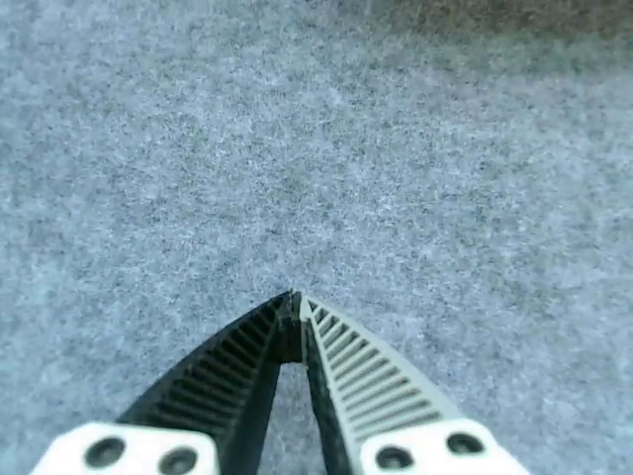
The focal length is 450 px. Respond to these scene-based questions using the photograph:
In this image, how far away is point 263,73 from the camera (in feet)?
0.446

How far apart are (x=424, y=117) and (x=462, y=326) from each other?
0.063 m

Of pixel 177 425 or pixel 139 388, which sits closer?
pixel 177 425

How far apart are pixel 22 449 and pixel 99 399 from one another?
0.027 meters

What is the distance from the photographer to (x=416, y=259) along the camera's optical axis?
13.2cm

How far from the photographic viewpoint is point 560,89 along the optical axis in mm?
135

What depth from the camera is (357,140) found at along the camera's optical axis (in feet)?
0.441

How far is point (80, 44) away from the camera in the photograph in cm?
13.7

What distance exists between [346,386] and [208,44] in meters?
0.108

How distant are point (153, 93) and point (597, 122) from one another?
13.4 cm

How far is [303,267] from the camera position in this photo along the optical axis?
0.132 metres

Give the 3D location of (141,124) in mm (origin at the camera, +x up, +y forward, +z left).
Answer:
(34, 135, 53)

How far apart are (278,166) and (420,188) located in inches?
1.70

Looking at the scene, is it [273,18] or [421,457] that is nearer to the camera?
[421,457]

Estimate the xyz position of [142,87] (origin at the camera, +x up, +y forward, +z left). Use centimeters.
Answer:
(4.5, 13.5, 5.3)

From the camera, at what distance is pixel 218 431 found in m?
0.080

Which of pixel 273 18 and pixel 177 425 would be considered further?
pixel 273 18

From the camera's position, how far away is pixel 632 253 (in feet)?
0.431

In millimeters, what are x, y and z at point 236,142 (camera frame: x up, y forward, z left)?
(29, 135, 24)

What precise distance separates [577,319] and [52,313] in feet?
0.501

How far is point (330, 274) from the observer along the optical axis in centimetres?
13.2
